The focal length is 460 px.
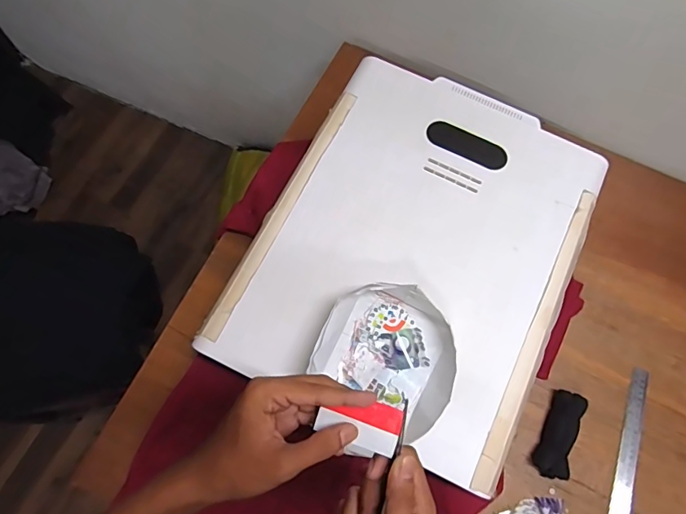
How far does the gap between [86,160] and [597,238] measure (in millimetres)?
1683

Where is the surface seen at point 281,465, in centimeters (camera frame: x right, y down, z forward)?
(-4.6, 15.7, 35.0)

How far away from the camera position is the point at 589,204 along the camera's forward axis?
642 mm

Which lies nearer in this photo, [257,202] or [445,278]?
[445,278]

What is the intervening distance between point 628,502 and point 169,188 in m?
1.605

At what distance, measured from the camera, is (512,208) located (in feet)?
2.096

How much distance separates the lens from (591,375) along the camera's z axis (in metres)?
0.734

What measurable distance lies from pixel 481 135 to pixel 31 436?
60.29 inches

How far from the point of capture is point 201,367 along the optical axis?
659 millimetres

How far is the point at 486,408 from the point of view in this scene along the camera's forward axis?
0.557m

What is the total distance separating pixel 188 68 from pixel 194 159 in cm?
35.1

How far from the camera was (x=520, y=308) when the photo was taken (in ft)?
1.952

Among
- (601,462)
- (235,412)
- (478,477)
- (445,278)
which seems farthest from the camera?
(601,462)

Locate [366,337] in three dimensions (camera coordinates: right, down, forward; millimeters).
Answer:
(30, 100, 570)

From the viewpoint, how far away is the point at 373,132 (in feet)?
2.202

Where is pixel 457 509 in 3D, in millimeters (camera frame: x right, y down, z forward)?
(152, 335, 607)

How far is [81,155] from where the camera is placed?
67.92 inches

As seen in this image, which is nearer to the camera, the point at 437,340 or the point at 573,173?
the point at 437,340

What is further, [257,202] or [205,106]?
[205,106]

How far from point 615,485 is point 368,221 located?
0.550 m

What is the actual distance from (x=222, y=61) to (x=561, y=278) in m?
1.535

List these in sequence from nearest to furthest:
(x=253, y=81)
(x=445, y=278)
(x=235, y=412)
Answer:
(x=235, y=412) → (x=445, y=278) → (x=253, y=81)

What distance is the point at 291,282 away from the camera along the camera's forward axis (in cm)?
60.3
